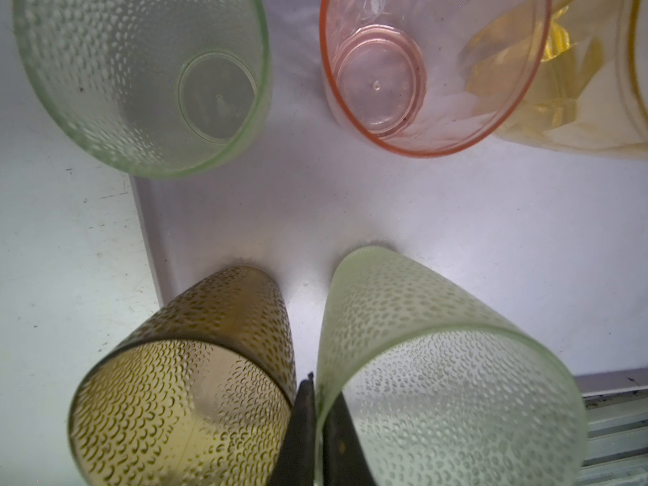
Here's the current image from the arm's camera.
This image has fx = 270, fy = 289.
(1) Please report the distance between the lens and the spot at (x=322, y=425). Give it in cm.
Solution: 7.3 cm
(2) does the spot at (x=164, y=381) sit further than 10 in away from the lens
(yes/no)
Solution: no
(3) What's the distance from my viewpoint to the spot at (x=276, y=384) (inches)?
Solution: 3.6 in
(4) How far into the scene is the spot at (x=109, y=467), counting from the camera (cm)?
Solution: 10.2 cm
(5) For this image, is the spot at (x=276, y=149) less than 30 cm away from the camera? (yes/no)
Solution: yes
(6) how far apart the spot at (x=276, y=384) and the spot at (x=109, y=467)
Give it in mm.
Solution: 74 mm
